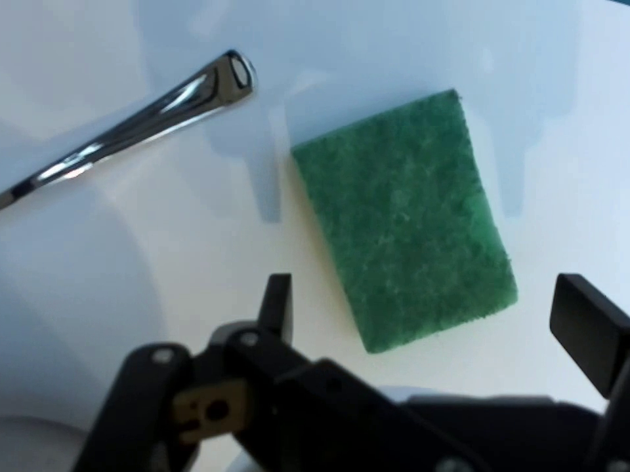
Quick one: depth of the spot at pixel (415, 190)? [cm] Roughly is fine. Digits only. 18
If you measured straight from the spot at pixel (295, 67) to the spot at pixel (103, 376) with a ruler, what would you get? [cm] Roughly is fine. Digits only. 14
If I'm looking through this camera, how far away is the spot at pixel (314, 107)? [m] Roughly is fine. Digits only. 0.18
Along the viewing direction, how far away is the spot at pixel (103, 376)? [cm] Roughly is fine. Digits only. 19
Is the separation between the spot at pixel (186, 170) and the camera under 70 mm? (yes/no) no
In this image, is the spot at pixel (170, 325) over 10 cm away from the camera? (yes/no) yes
